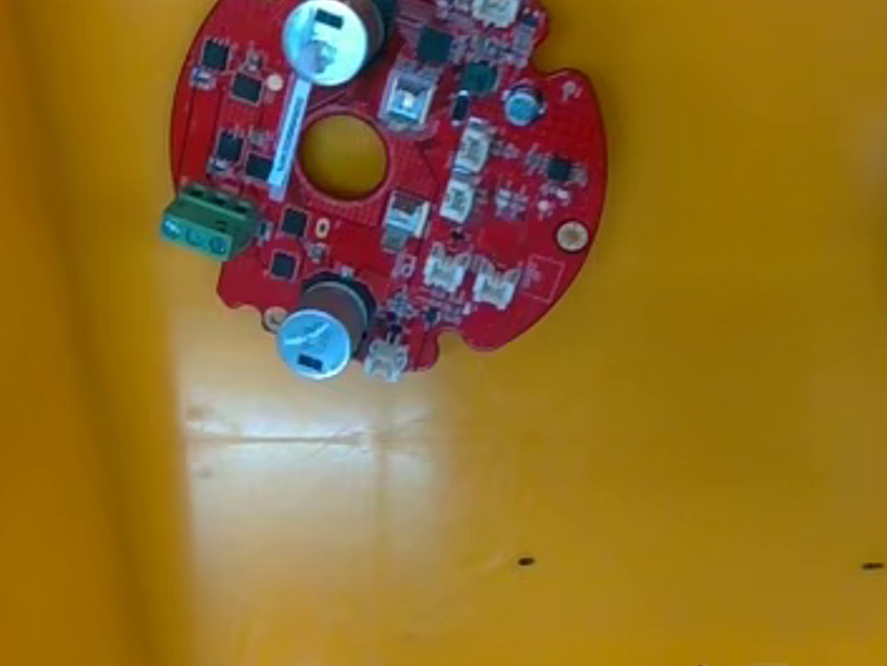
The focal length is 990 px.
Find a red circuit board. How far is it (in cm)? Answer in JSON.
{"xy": [518, 224], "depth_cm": 20.6}
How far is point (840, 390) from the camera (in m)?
0.244
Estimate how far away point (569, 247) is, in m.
0.206
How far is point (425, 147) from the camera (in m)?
0.202
